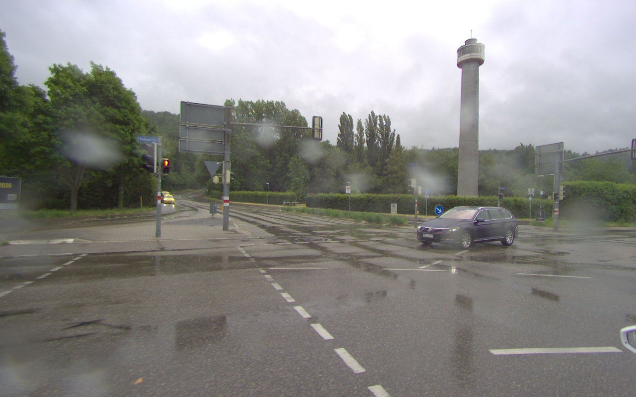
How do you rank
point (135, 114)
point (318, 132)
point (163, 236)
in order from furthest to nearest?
point (135, 114)
point (318, 132)
point (163, 236)

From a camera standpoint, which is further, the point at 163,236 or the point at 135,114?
the point at 135,114

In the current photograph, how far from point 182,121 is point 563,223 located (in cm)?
3019

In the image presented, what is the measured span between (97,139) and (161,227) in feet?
41.6

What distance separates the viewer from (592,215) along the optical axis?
109 ft

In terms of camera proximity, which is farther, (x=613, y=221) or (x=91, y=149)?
(x=613, y=221)

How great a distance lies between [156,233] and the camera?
12.8 metres

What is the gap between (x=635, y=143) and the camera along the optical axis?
2158cm

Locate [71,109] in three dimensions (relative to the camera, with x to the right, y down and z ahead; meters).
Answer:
(-17.56, -6.22, 22.97)

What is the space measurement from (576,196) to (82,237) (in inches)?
1611

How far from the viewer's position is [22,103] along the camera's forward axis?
1904 centimetres

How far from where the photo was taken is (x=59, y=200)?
34.6 meters

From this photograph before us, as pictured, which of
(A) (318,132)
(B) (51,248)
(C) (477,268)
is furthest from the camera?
(A) (318,132)

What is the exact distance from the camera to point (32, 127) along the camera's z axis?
22288 mm

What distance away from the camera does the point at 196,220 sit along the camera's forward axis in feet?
61.0

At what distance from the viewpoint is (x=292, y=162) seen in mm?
76937

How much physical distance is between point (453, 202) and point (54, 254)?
41.8 metres

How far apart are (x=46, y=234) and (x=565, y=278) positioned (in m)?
14.7

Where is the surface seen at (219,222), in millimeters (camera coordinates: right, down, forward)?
(-5757, 1191, 18532)

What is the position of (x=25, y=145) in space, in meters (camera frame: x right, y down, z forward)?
(-21.00, -3.80, 23.23)

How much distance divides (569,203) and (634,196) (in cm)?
675

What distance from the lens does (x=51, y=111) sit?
22.9 m

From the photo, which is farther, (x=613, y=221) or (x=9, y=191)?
(x=613, y=221)
